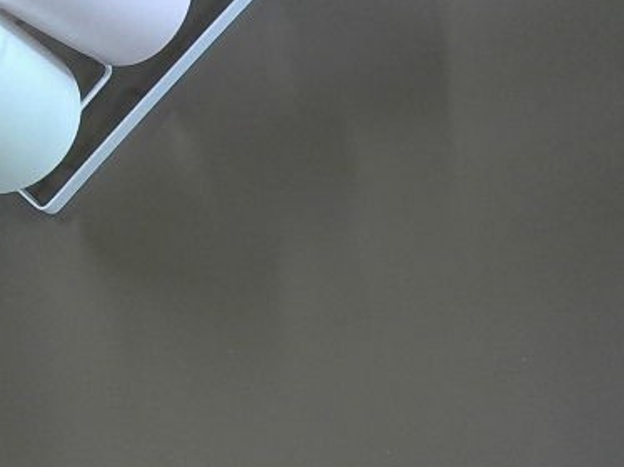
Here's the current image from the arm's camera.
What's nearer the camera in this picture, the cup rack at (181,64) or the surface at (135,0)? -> The surface at (135,0).
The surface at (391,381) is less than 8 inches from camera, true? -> No.
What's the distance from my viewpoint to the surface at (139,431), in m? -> About 0.419 metres.
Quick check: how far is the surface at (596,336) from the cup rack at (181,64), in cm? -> About 27.3 centimetres.
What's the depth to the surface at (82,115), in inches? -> About 17.8 inches.
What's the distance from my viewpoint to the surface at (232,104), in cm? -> About 44.7 centimetres.
